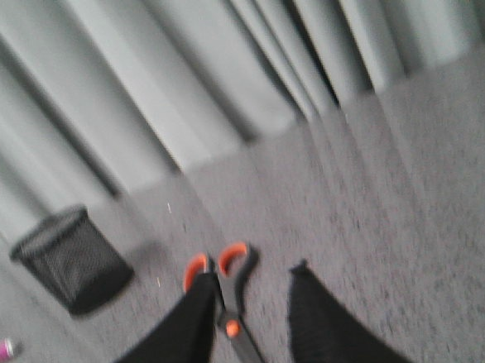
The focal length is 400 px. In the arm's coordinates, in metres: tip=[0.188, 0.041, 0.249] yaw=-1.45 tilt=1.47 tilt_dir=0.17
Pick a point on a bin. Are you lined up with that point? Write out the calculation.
Bin: at (69, 258)
Where the gripper would land if it went straight down: below the picture
Gap right in the picture ≈ -0.252 m
Gap up in the picture ≈ 0.259 m
Picture right, in the arm's axes = (cos(yaw), sin(yaw)) = (cos(-1.45), sin(-1.45)) = (0.121, -0.993)
Picture up, in the arm's axes = (-sin(yaw), cos(yaw)) = (0.993, 0.121)
Move = gap right * picture right + gap up * picture up = -0.252 * (0.121, -0.993) + 0.259 * (0.993, 0.121) = (0.227, 0.282) m
Goal = tip + move = (0.188, 0.041) + (0.227, 0.282) = (0.415, 0.323) m
Distance to move = sqrt(0.227^2 + 0.282^2) = 0.362 m
Lined up (within 0.02 m)? 0.362 >= 0.02, so no
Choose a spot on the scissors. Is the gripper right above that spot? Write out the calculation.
Scissors: at (229, 310)
Where the gripper would land if it went straight down: below the picture
Gap right in the picture ≈ -0.092 m
Gap up in the picture ≈ 0.160 m
Picture right, in the arm's axes = (cos(yaw), sin(yaw)) = (cos(-1.45), sin(-1.45)) = (0.121, -0.993)
Picture up, in the arm's axes = (-sin(yaw), cos(yaw)) = (0.993, 0.121)
Move = gap right * picture right + gap up * picture up = -0.092 * (0.121, -0.993) + 0.160 * (0.993, 0.121) = (0.148, 0.111) m
Goal = tip + move = (0.188, 0.041) + (0.148, 0.111) = (0.336, 0.152) m
Distance to move = sqrt(0.148^2 + 0.111^2) = 0.185 m
Lined up (within 0.02 m)? 0.185 >= 0.02, so no
